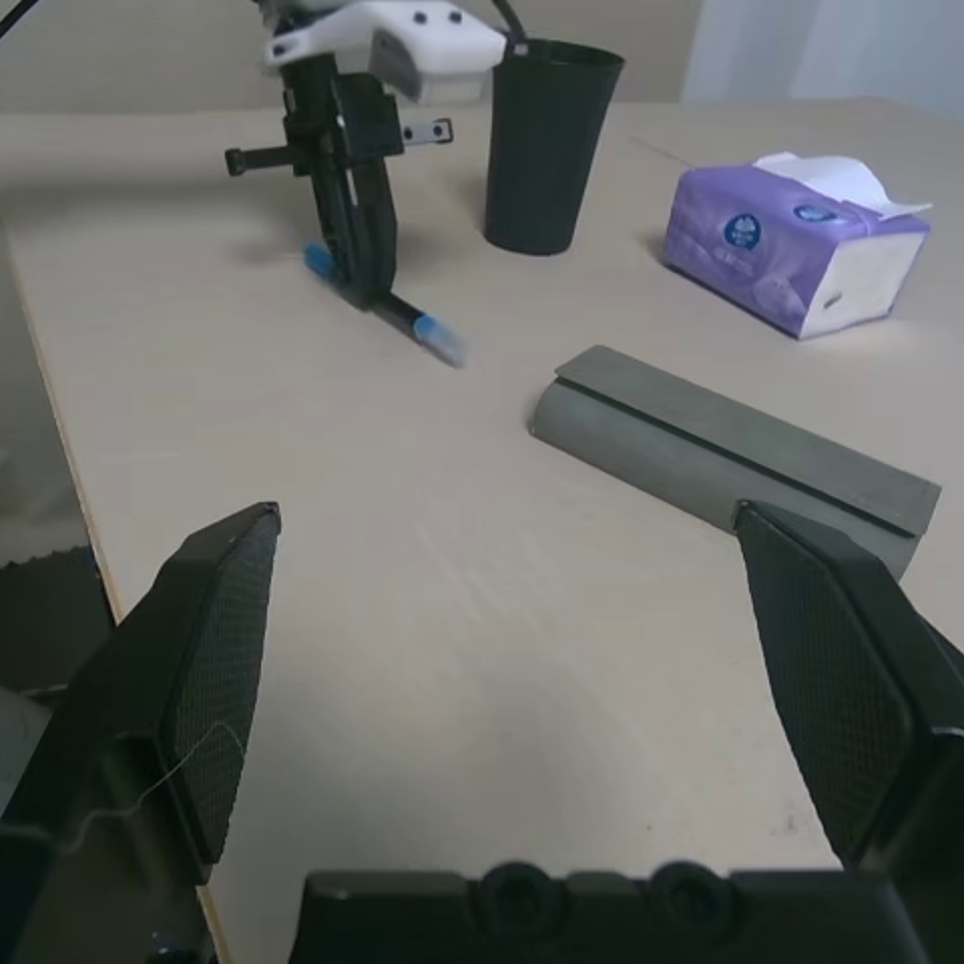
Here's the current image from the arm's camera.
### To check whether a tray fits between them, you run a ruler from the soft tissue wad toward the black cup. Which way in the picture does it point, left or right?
left

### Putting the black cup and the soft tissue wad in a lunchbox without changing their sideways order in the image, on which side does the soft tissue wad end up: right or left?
right

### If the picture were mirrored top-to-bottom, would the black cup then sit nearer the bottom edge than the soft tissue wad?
yes

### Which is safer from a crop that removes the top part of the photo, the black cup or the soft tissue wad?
the soft tissue wad

